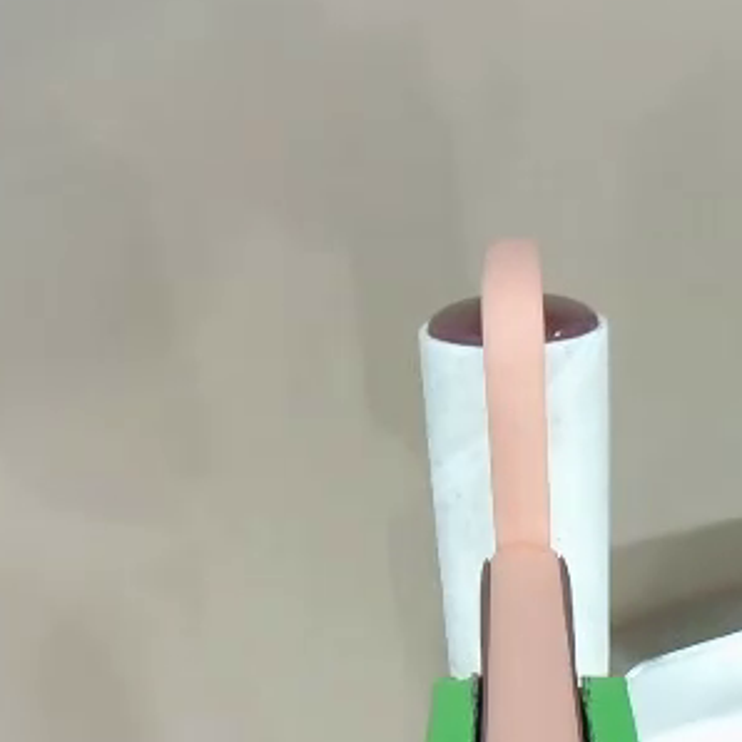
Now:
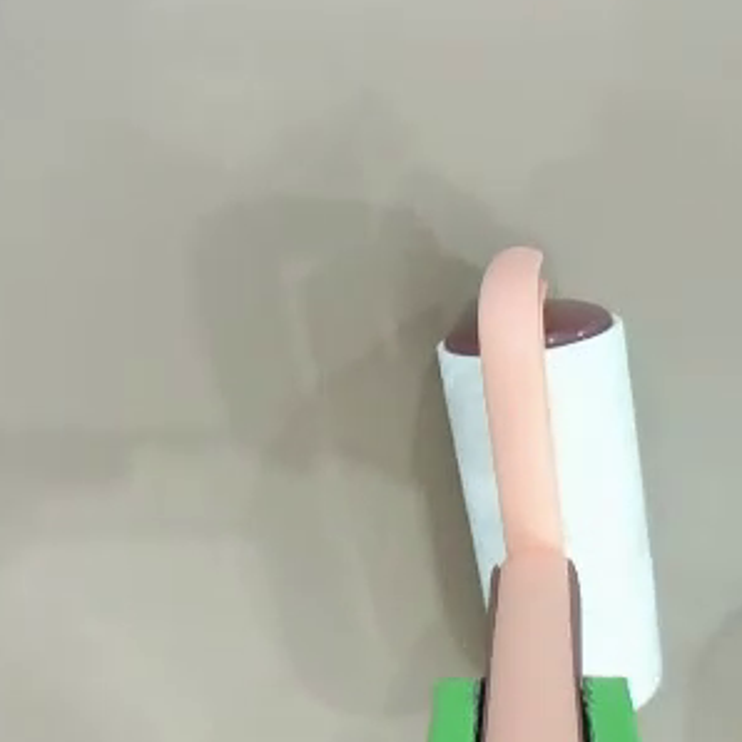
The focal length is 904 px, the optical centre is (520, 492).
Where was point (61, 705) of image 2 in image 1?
out of view
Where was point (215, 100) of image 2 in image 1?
[12, 183]
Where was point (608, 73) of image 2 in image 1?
[314, 135]
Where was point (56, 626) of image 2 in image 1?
out of view
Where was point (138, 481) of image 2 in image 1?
out of view
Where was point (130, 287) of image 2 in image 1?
out of view
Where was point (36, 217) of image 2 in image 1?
out of view
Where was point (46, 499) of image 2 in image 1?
out of view
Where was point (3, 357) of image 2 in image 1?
out of view
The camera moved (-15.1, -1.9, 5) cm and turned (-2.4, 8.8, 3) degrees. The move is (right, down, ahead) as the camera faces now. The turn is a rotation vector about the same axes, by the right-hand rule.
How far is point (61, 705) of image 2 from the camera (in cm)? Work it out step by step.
Match in image 1: out of view, so can't triangulate
Depth by eye ≈ 19.5 cm
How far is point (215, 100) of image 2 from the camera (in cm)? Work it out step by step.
Match in image 1: (12, 183)
Lens distortion: too large to triangulate
Depth by eye ≈ 18.0 cm
